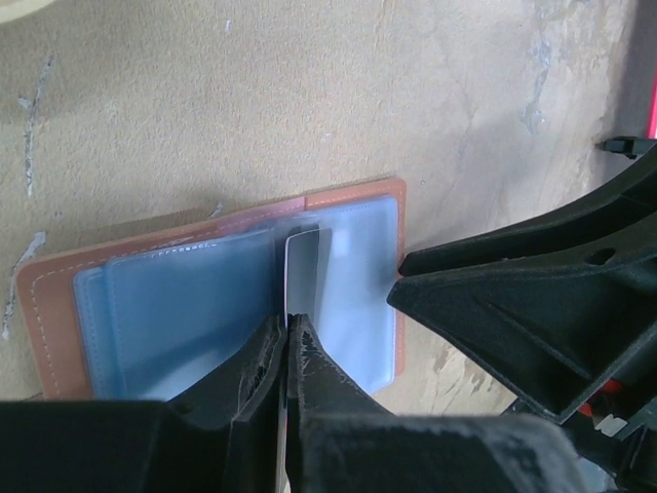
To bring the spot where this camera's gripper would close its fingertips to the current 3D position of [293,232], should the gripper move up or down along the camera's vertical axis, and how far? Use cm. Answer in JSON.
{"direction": "up", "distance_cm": 3.2}

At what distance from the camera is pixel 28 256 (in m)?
0.114

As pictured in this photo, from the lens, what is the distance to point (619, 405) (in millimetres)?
163

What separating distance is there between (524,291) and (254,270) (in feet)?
0.333

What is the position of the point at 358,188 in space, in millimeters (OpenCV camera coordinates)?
(13, -25, 195)

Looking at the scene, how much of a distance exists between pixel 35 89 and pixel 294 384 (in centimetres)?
9.6

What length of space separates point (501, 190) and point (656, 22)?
0.744 ft

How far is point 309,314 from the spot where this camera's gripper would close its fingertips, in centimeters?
3.1

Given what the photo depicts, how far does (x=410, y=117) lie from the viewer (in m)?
0.209

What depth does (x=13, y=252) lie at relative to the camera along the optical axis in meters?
0.111

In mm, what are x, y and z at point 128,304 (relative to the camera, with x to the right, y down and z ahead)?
(-62, 18, 134)

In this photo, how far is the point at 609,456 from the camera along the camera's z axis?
1.273 ft

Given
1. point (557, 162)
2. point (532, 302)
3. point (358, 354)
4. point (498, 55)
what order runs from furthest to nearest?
1. point (557, 162)
2. point (498, 55)
3. point (358, 354)
4. point (532, 302)

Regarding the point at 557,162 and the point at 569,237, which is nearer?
the point at 569,237

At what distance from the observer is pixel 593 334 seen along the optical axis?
0.164m

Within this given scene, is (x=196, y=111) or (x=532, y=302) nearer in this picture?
(x=196, y=111)

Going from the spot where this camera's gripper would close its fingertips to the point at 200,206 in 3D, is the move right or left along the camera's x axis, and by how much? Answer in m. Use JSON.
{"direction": "left", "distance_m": 0.029}

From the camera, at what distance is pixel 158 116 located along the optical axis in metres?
0.129

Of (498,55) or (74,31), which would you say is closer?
(74,31)

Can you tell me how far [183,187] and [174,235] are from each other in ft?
0.052

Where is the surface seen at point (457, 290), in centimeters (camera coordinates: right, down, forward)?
(5.1, 1.8, 17.9)

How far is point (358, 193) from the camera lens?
7.73 inches

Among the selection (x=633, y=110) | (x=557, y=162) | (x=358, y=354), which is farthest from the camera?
(x=633, y=110)

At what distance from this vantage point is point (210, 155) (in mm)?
144

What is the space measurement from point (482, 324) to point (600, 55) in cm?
28.4

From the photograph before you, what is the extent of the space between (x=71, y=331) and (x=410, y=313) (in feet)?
0.425

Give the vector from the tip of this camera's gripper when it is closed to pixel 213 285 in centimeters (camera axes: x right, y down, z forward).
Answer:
(-2.7, -1.3, 0.6)
